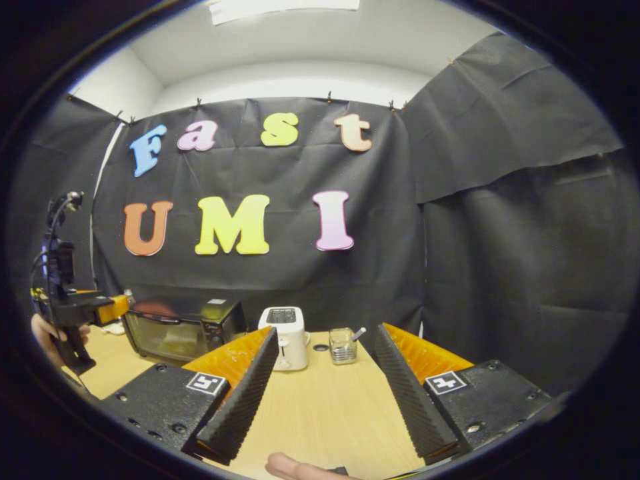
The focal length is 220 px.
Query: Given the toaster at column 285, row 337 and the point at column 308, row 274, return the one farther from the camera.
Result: The point at column 308, row 274.
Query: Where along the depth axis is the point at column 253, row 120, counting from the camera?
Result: 944 mm.
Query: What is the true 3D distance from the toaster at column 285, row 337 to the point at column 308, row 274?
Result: 441 mm.
